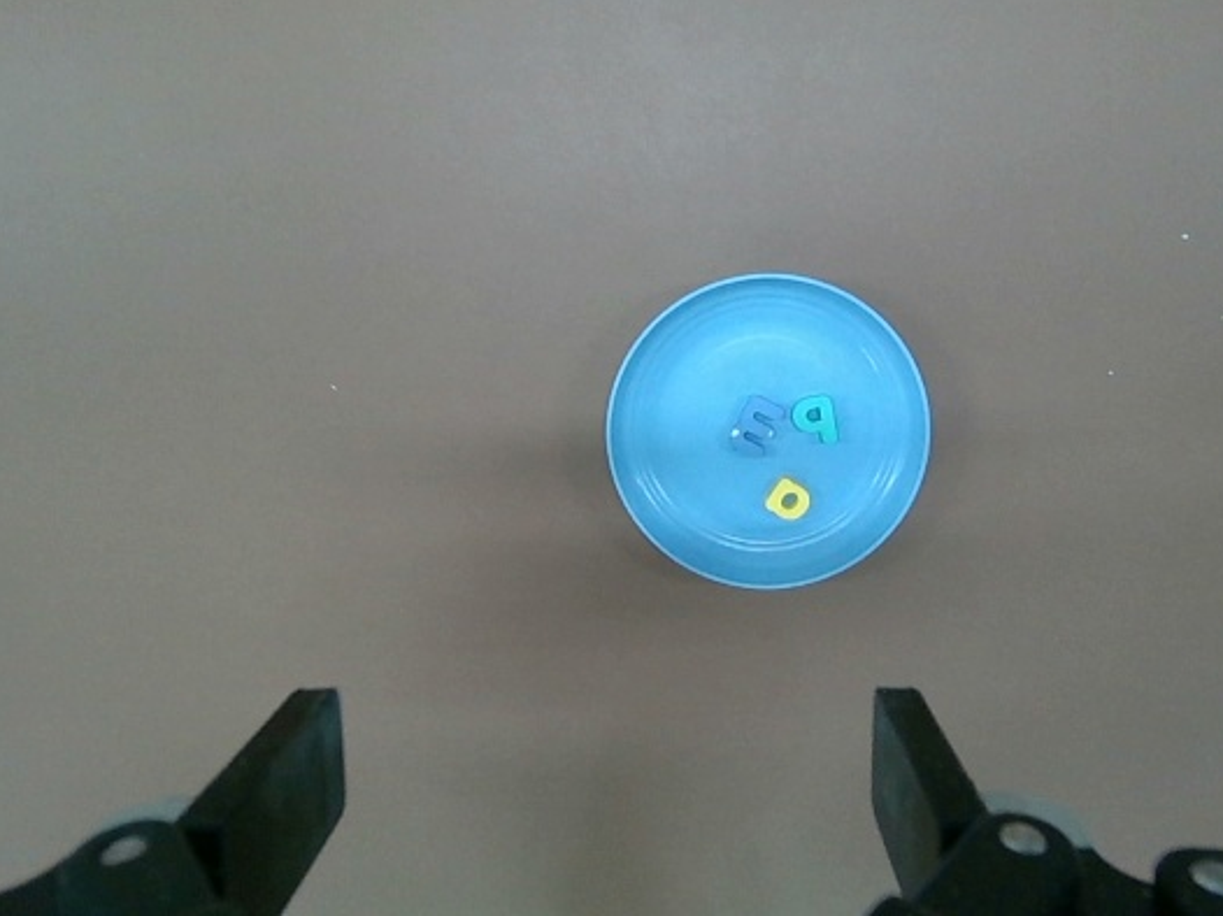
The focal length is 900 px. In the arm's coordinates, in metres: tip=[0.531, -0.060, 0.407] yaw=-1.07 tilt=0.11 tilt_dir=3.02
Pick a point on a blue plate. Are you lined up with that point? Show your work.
Blue plate: at (770, 403)
Spot straight below the gripper: (691, 353)
Offset right in the picture ≈ 0.048 m
Offset up in the picture ≈ -0.032 m
Picture right, in the arm's axes = (cos(yaw), sin(yaw)) = (cos(-1.07), sin(-1.07)) = (0.480, -0.877)
Picture up, in the arm's axes = (-sin(yaw), cos(yaw)) = (0.877, 0.480)
Move = offset right · picture right + offset up · picture up = 0.048 · (0.480, -0.877) + (-0.032) · (0.877, 0.480) = (-0.005, -0.057) m
New position = tip + move = (0.531, -0.060) + (-0.005, -0.057) = (0.526, -0.117) m
Length of the move = √((-0.005)² + (-0.057)²) = 0.057 m
Lined up (within 0.02 m)? 0.057 ≥ 0.02, so no
